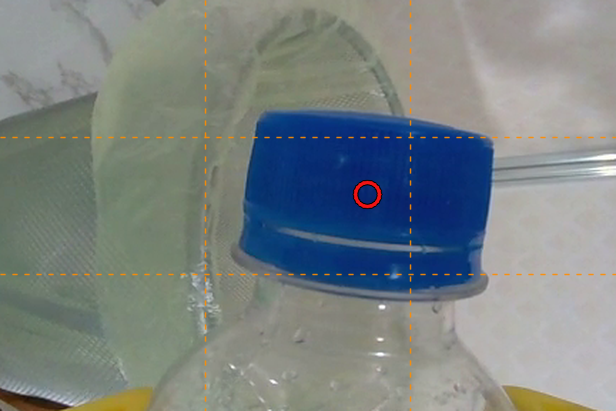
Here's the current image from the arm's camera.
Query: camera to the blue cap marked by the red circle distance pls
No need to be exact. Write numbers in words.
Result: Eight centimetres.
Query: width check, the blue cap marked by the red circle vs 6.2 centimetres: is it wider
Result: No.
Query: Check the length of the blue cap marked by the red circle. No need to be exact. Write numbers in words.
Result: Four centimetres.
